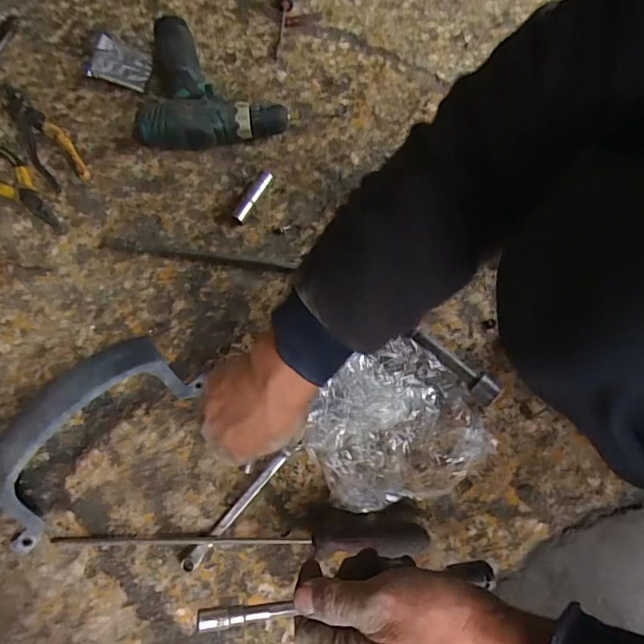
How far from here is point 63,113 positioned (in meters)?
0.650

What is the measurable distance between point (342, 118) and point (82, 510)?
57.5cm

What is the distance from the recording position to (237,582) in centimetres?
43.8

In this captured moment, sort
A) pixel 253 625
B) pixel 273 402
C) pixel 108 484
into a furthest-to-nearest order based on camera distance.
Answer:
pixel 108 484 > pixel 253 625 > pixel 273 402

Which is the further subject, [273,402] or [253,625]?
[253,625]

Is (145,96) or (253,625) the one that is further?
(145,96)

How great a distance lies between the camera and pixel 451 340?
21.12 inches

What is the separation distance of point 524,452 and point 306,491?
0.755ft

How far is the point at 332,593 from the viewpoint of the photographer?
272mm

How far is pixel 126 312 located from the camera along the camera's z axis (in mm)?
536

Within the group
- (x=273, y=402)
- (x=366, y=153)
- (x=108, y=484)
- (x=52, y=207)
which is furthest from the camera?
(x=366, y=153)

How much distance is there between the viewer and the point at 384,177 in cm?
31.5

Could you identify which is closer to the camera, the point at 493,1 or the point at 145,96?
the point at 145,96

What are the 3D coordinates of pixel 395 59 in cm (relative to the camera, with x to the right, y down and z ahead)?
(11.1, -40.1, 72.6)

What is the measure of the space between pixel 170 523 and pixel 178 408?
0.114 metres

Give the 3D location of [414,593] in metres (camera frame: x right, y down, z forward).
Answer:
(0.051, 0.150, 0.259)

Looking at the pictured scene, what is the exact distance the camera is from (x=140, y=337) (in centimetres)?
52.5

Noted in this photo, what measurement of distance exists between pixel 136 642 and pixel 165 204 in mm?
474

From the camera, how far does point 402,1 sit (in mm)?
786

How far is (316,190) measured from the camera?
62.1 centimetres

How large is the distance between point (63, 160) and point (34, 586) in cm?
50.0

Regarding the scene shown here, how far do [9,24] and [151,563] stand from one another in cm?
79.2

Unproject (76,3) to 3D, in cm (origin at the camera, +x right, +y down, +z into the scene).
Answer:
(-38.2, -49.4, 72.9)
